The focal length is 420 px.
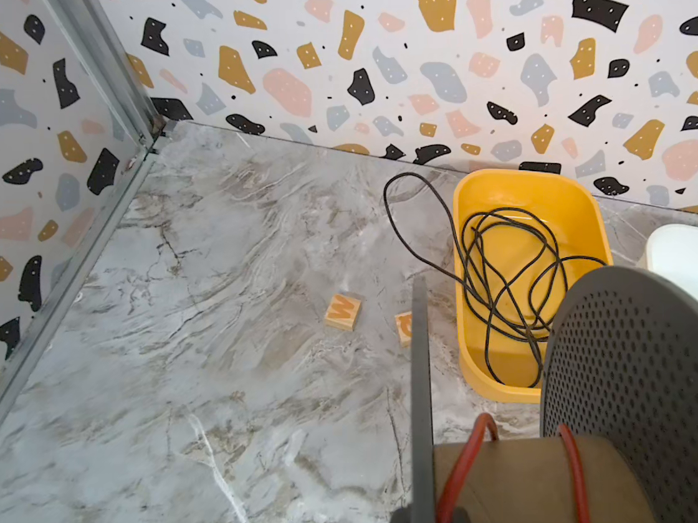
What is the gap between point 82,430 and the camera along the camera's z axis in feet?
1.359

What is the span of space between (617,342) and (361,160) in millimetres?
484

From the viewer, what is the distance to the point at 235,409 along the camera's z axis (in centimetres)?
41.0

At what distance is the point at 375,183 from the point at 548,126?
22.4cm

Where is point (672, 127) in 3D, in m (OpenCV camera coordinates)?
(0.381, -0.149, 0.441)

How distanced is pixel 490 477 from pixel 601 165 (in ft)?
1.746

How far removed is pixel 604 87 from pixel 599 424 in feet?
1.454

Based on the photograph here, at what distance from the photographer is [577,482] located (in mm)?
92

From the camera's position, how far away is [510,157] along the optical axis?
53.7cm

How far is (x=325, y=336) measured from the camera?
440 millimetres

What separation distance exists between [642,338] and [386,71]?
0.458 metres

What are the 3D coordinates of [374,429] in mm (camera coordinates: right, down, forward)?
(25, 148, 385)

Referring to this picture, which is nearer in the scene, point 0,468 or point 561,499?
point 561,499

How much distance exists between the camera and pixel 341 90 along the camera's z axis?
53.1cm

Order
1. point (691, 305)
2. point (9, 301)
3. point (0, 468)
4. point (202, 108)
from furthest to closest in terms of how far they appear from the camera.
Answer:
point (202, 108)
point (9, 301)
point (0, 468)
point (691, 305)

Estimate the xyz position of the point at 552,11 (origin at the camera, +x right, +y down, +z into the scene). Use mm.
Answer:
(199, -227, 396)

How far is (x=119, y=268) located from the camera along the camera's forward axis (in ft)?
1.649

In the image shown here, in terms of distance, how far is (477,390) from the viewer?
0.379 m

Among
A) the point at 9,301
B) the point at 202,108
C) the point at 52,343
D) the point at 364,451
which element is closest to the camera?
the point at 364,451

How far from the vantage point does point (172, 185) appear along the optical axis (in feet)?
1.837

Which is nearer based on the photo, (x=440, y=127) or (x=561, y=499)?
(x=561, y=499)

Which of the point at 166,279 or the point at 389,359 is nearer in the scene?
the point at 389,359

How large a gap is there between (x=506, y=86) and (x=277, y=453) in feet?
1.412
